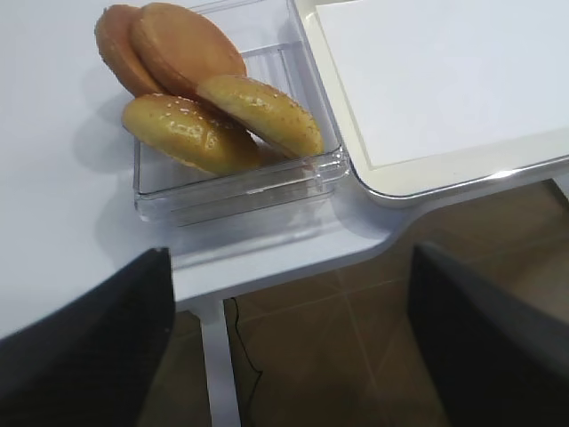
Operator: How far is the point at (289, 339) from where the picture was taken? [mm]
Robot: 1118mm
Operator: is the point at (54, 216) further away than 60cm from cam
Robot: nope
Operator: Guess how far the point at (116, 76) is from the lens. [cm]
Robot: 31.5cm
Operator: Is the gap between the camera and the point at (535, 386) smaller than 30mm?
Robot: nope
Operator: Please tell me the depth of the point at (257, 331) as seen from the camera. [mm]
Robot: 1138mm
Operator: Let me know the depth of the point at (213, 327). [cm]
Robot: 114.0cm
